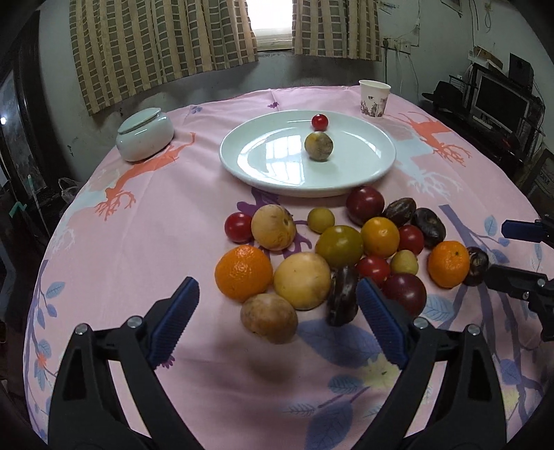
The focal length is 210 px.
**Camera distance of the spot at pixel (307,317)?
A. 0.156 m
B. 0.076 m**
A. 0.156 m

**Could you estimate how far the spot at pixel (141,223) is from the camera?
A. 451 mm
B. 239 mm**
B. 239 mm

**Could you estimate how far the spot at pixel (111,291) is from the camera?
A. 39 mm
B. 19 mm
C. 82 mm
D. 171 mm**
D. 171 mm

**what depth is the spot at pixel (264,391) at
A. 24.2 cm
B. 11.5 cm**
B. 11.5 cm

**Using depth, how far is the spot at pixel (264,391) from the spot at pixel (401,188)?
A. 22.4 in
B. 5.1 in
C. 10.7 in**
C. 10.7 in

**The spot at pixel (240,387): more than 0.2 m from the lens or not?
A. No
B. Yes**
A. No

